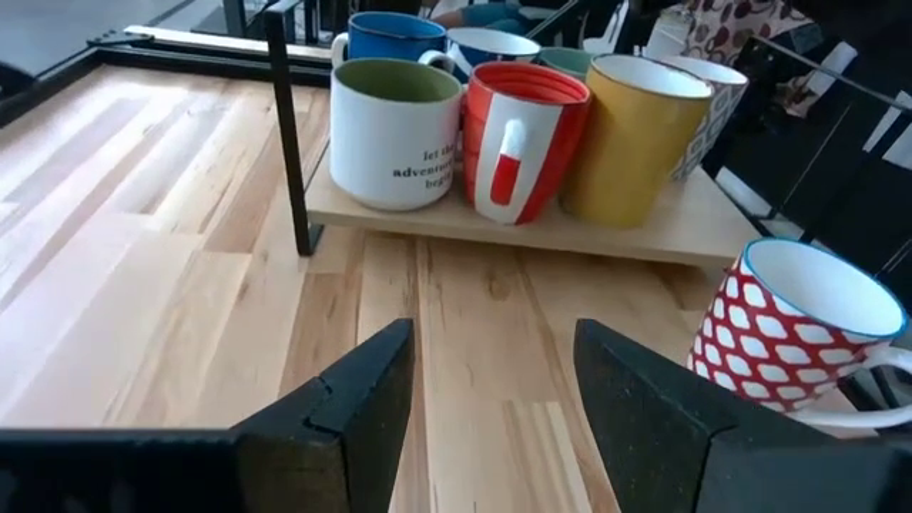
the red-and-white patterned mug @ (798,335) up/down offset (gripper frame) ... Down by 2.6 inches.
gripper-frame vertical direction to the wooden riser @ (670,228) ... Down.
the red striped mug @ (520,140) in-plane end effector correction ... Right by 1.1 inches; up by 1.1 inches.
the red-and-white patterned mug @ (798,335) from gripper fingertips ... 8.7 inches.
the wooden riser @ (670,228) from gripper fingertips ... 13.8 inches.
